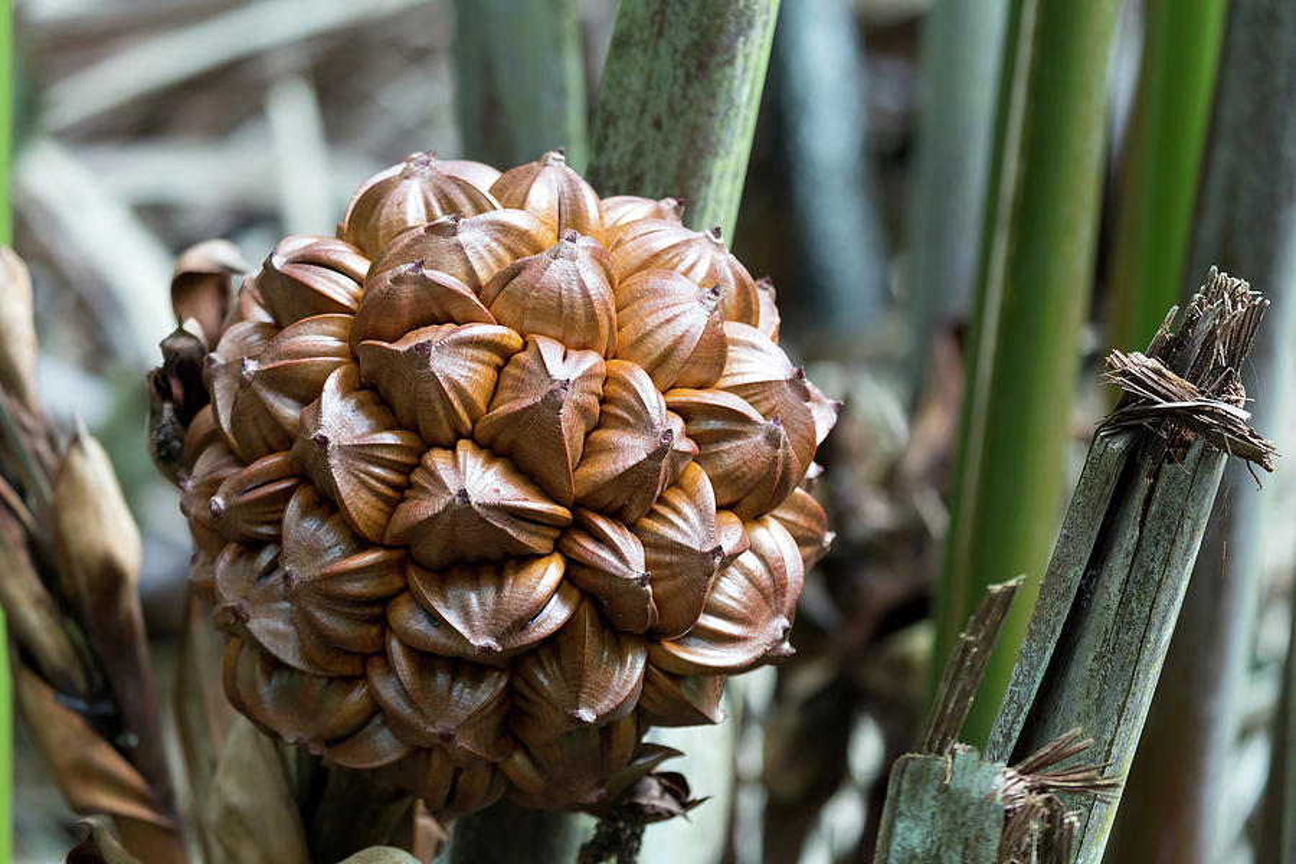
Query: What depth does the camera see the individual nut segment at pixel (x=484, y=608) at, in inches?
Result: 28.7 in
Query: Which is closer: the surface at (x=1285, y=307), the surface at (x=673, y=706)?
Result: the surface at (x=673, y=706)
Query: the curled dry leaf at pixel (x=107, y=589) further than 20 in from cam
Answer yes or no.
Result: yes
Query: please estimate depth for the surface at (x=491, y=674)
Answer in inches.
Result: 29.3 in
Query: Depth estimate for the surface at (x=366, y=388), please. Answer in inches.
Result: 29.9 in
